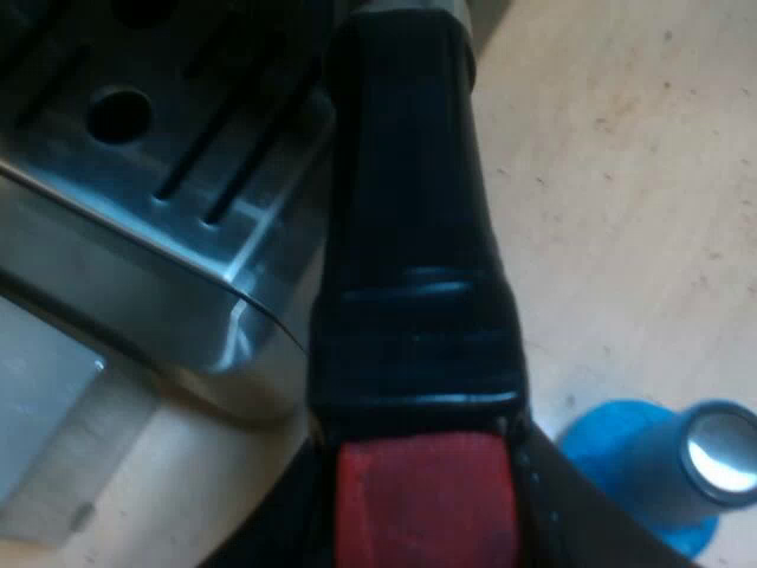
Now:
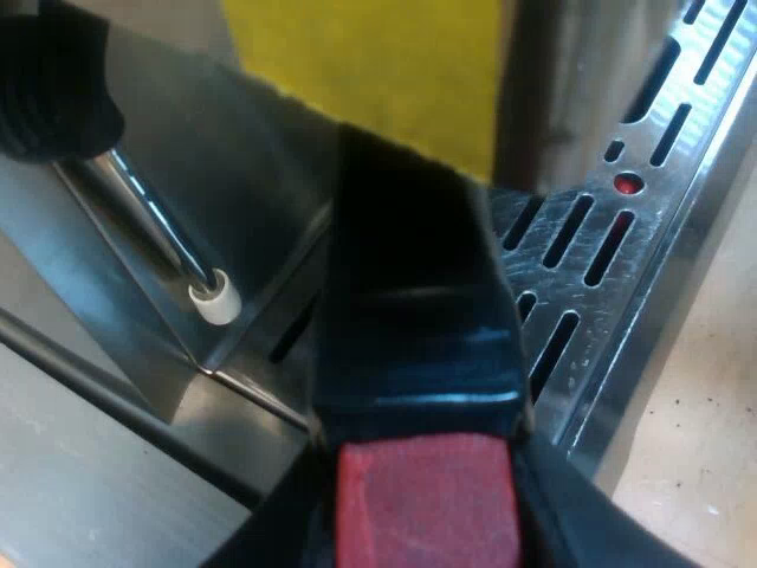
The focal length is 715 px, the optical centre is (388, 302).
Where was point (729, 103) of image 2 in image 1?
out of view
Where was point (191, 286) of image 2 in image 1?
out of view
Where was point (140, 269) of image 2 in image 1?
out of view
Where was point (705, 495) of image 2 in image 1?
hidden
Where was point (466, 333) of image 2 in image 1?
moved
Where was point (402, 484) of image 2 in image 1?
moved
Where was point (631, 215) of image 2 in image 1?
out of view
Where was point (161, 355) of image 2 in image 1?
out of view
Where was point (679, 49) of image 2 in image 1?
out of view
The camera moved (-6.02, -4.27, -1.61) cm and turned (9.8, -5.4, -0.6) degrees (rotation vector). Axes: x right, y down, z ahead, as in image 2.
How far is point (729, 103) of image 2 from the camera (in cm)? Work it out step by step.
Same point in image 1: out of view, so can't triangulate
Depth ≈ 29.1 cm
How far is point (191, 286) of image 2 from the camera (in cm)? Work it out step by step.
Same point in image 1: out of view, so can't triangulate
Depth ≈ 21.2 cm
